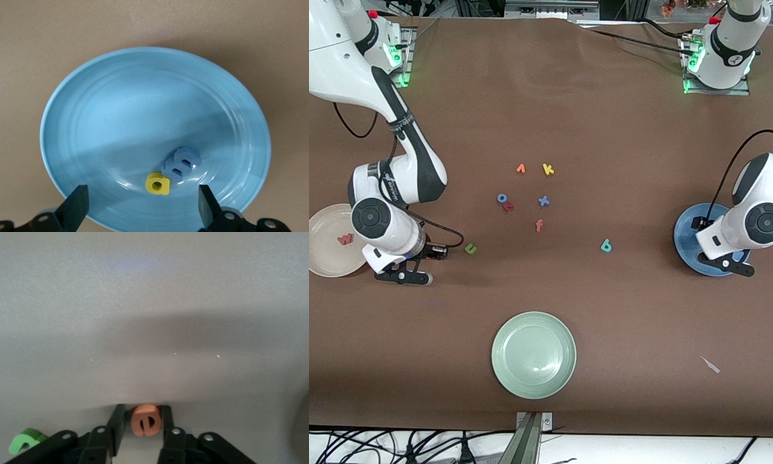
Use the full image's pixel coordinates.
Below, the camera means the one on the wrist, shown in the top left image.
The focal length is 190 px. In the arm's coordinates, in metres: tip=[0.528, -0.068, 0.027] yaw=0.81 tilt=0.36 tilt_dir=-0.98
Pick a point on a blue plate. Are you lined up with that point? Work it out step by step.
Blue plate: pixel (120, 116)
Spot straight below the gripper: (147, 167)
Offset right in the picture: about -0.023 m
Offset up in the picture: about 0.056 m
Picture right, in the arm's axes = (cos(yaw), sin(yaw)) = (cos(0.81), sin(0.81)) = (0.689, 0.724)
Picture up, in the arm's axes = (-sin(yaw), cos(yaw)) = (-0.724, 0.689)
Move = offset right * picture right + offset up * picture up = -0.023 * (0.689, 0.724) + 0.056 * (-0.724, 0.689) = (-0.056, 0.022) m
Goal = tip + move = (0.528, -0.068) + (-0.056, 0.022) = (0.472, -0.046) m
Distance to move = sqrt((-0.056)^2 + 0.022^2) = 0.060 m
Lined up (within 0.02 m)? 0.060 >= 0.02, so no
